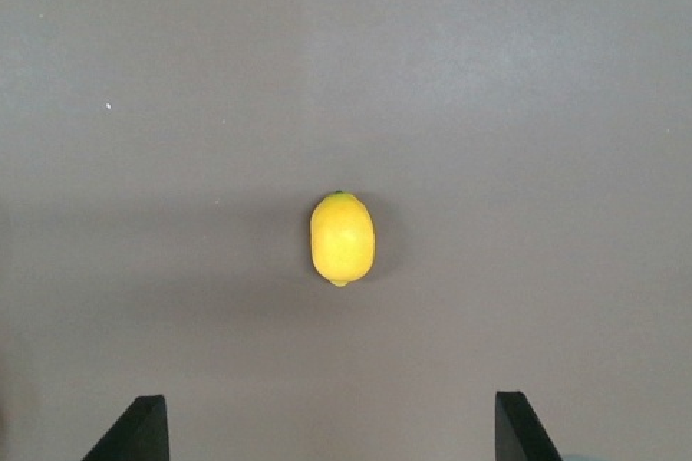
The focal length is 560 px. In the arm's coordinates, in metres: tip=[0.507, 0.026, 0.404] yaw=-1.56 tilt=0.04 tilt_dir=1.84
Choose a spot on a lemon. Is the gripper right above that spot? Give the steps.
Lemon: at (340, 220)
Where the gripper would land: (368, 213)
Error right in the picture ~ -0.026 m
Error up in the picture ~ -0.003 m
Picture right, in the arm's axes = (cos(yaw), sin(yaw)) = (cos(-1.56), sin(-1.56)) = (0.011, -1.000)
Picture up, in the arm's axes = (-sin(yaw), cos(yaw)) = (1.000, 0.011)
Move = error right * picture right + error up * picture up = -0.026 * (0.011, -1.000) + (-0.003) * (1.000, 0.011) = (-0.003, 0.026) m
New position = tip + move = (0.507, 0.026) + (-0.003, 0.026) = (0.504, 0.052) m
Length of the move = sqrt((-0.003)**2 + 0.026**2) = 0.026 m
Lined up (within 0.02 m)? 0.026 >= 0.02, so no
